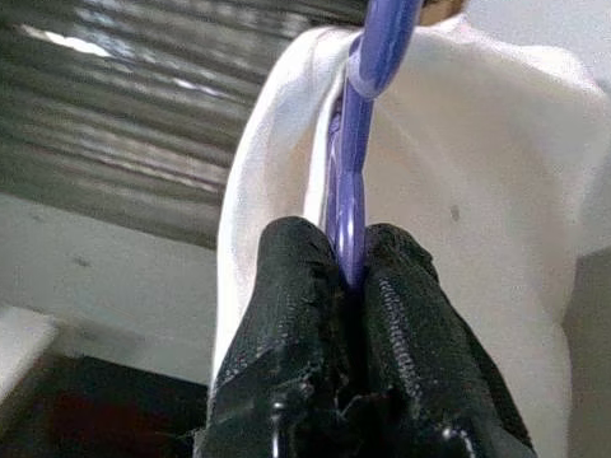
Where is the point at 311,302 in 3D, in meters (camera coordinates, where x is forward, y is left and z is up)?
(0.068, -0.001, -0.009)

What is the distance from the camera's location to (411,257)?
8.2 centimetres

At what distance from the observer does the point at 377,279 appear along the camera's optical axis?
2.97 inches

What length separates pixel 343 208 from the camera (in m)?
0.089

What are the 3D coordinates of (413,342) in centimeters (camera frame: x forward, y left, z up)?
(6.5, -1.3, -1.4)

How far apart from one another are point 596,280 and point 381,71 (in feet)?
0.795

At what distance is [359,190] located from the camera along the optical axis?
90 mm

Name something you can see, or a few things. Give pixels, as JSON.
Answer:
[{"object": "purple hanger", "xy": [368, 115]}]

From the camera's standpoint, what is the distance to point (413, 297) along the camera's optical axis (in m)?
0.071

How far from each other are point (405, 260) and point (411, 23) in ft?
0.114

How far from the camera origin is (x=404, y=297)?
0.071 metres

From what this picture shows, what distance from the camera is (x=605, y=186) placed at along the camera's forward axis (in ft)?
0.920

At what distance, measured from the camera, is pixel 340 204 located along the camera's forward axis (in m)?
0.089
